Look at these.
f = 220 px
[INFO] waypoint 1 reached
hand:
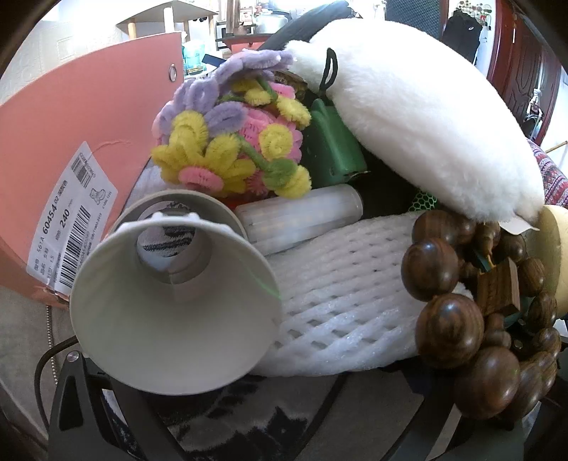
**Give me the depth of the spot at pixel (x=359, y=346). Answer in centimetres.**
7.6

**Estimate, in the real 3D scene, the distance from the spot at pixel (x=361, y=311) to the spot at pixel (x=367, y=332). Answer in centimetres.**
0.9

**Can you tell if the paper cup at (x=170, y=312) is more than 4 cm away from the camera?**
yes

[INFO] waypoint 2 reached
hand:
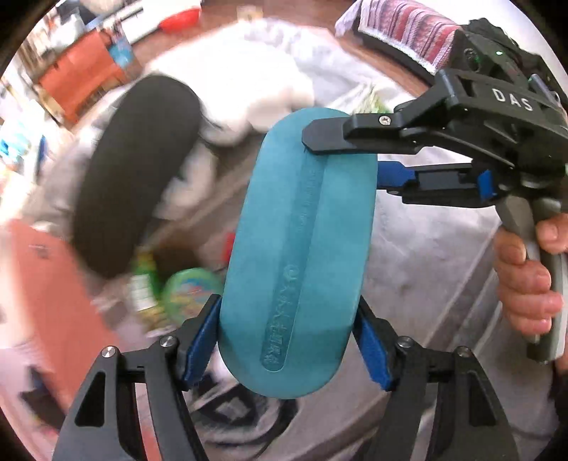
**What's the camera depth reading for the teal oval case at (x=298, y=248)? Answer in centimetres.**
9.8

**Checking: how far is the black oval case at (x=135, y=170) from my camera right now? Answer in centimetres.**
15.3

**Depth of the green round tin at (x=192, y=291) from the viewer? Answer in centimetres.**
18.7

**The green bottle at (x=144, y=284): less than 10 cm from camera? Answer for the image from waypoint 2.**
no

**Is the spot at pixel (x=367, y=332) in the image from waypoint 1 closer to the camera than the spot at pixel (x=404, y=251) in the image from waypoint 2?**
yes

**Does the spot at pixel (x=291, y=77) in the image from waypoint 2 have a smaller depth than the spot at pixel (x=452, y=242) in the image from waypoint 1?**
no

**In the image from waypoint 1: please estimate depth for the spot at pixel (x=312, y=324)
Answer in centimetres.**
8.4

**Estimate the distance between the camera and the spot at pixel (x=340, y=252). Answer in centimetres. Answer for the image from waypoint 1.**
10.4

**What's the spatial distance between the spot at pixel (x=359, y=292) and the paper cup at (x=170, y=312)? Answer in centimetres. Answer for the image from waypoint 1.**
8.8

